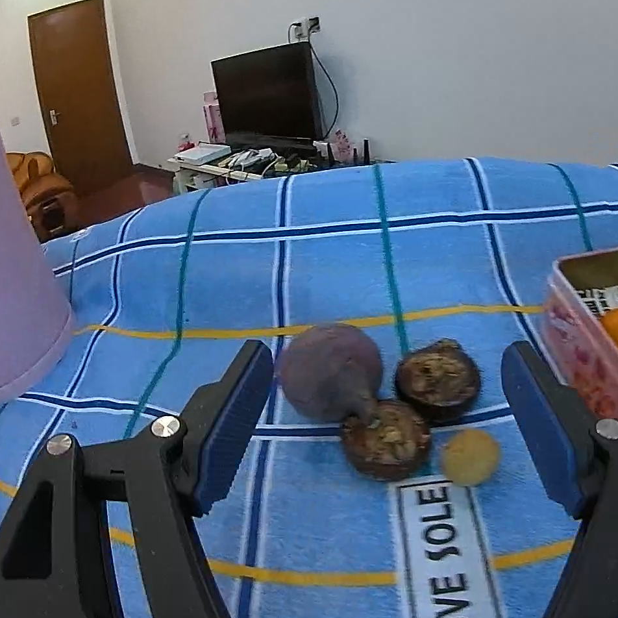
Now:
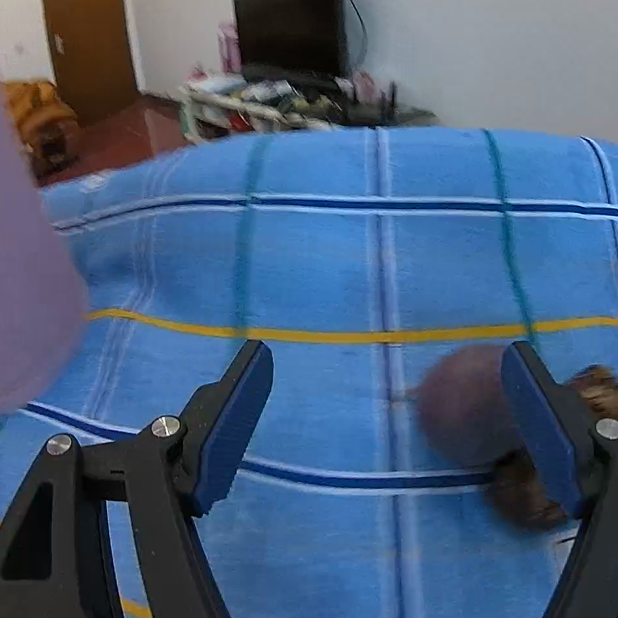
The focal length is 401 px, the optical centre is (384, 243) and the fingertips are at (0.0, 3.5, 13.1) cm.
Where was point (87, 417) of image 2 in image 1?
[69, 397]
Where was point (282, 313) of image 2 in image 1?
[209, 317]
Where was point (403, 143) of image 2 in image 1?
[304, 184]
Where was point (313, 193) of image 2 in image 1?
[235, 228]
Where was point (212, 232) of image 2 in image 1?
[162, 263]
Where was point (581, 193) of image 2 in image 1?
[457, 205]
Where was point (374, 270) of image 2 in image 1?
[276, 282]
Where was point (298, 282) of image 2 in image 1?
[221, 294]
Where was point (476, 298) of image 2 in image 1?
[356, 296]
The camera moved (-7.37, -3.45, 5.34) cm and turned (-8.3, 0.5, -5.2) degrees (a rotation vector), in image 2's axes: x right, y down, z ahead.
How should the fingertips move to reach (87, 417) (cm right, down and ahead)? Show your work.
Same point in image 1: (69, 397)
Lens distortion: noticeable, but triangulation still works here
With the camera's turn undone = (69, 397) rotated by (8.3, -0.5, 5.2) degrees = (66, 306)
Parallax in y = 306 − 417 = -111 px
Pixels from centre = 306 − 243 = 63 px
Depth = (focal length × move down − pixels from centre × move ahead) / parallax = (401 × (-3.45) − 63 × 5.34) / (-111) = (-1383.45 − 336.42) / (-111) = -1719.87 / (-111) = 15.5 cm
Right of the camera ≈ -15.9 cm
Down from the camera ≈ 9.3 cm
From the fingertips = (right, down, depth) − fingertips = (-15.9, 9.3, 15.5) − (0.0, 3.5, 13.1) = (-15.9, 5.8, 2.4) cm
Would closing now pinch that exact spot? no
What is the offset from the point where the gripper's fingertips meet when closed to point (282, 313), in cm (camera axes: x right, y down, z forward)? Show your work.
Same point in image 1: (209, 317)
Lens distortion: too large to triangulate
Depth ≈ 21.0 cm
Right of the camera ≈ -5.5 cm
Down from the camera ≈ 3.8 cm
From the fingertips = (right, down, depth) − fingertips = (-5.5, 3.8, 21.0) − (0.0, 3.5, 13.1) = (-5.5, 0.3, 7.9) cm
Would closing now pinch that exact spot? no
